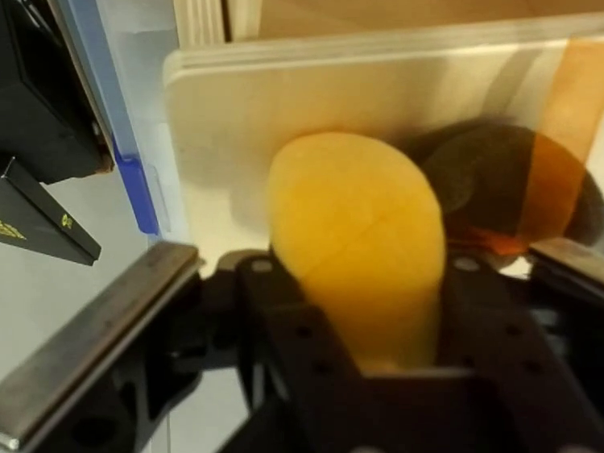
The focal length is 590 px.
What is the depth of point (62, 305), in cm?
128.3
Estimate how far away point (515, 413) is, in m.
0.076
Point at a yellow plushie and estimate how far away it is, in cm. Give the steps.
Pixel: (357, 237)
Opposite edges: (280, 258), (444, 245)
Apparent size = √((444 − 280)² + (258 − 245)²) = 165 px
Actual size ≈ 3.5 cm
Distance = focal length × actual size / apparent size = 590 × 3.5 / 165 = 12.5 cm
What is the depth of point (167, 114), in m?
0.154
